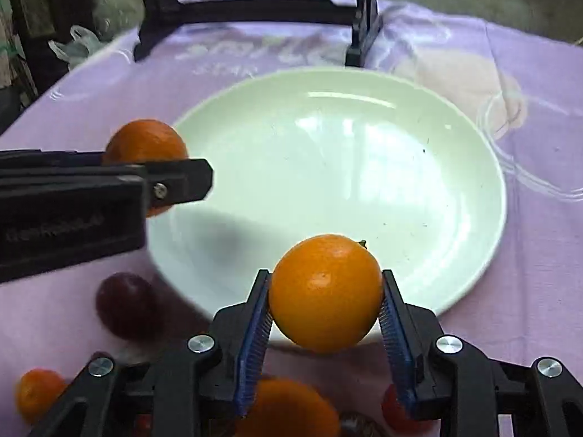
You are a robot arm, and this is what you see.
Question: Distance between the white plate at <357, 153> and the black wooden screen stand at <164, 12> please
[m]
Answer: ~0.431 metres

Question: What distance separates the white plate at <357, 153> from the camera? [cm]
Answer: 27.3 centimetres.

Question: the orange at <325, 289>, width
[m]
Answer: Something like 0.035 metres.

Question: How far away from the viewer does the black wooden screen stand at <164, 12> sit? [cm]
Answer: 45.9 centimetres, roughly.

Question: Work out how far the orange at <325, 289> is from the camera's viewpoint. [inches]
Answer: Somewhere near 3.9 inches.

